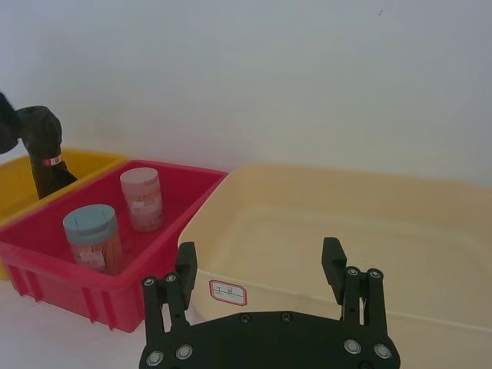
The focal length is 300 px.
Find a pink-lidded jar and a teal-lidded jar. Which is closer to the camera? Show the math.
Pink-lidded jar: pixel (141, 184), depth ≈ 39.4 cm
Teal-lidded jar: pixel (91, 226), depth ≈ 29.8 cm
Compare the depths: 29.8 < 39.4
Closer: teal-lidded jar
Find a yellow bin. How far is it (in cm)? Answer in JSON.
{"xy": [86, 164], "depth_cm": 53.4}
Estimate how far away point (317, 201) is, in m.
0.462
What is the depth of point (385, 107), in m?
0.382
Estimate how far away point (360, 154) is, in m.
0.420
